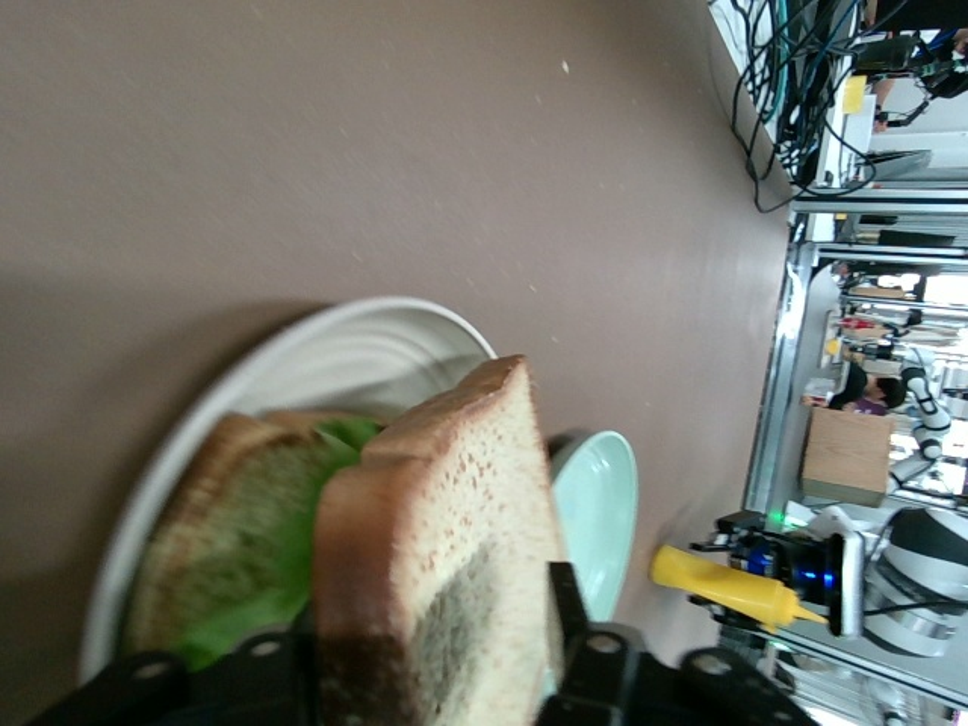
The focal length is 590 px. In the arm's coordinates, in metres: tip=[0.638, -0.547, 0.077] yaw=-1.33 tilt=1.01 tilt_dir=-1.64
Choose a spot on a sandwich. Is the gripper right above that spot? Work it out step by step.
Sandwich: pixel (415, 533)
Spot straight below the gripper: (451, 591)
Gap right in the picture ~ -0.027 m
Gap up in the picture ~ 0.041 m
Picture right, in the arm's axes = (cos(yaw), sin(yaw)) = (cos(-1.33), sin(-1.33)) = (0.238, -0.971)
Picture up, in the arm's axes = (-sin(yaw), cos(yaw)) = (0.971, 0.238)
Move = gap right * picture right + gap up * picture up = -0.027 * (0.238, -0.971) + 0.041 * (0.971, 0.238) = (0.033, 0.036) m
Goal = tip + move = (0.638, -0.547) + (0.033, 0.036) = (0.671, -0.511) m
Length of the move = sqrt(0.033**2 + 0.036**2) = 0.049 m
Lined up (within 0.02 m)? 0.049 >= 0.02, so no
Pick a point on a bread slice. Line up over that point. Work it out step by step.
Bread slice: pixel (209, 558)
Spot straight below the gripper: (451, 591)
Gap right in the picture ~ -0.034 m
Gap up in the picture ~ 0.008 m
Picture right, in the arm's axes = (cos(yaw), sin(yaw)) = (cos(-1.33), sin(-1.33)) = (0.238, -0.971)
Picture up, in the arm's axes = (-sin(yaw), cos(yaw)) = (0.971, 0.238)
Move = gap right * picture right + gap up * picture up = -0.034 * (0.238, -0.971) + 0.008 * (0.971, 0.238) = (0.000, 0.035) m
Goal = tip + move = (0.638, -0.547) + (0.000, 0.035) = (0.638, -0.512) m
Length of the move = sqrt(0.000**2 + 0.035**2) = 0.035 m
Lined up before the move (within 0.02 m)? 0.035 >= 0.02, so no
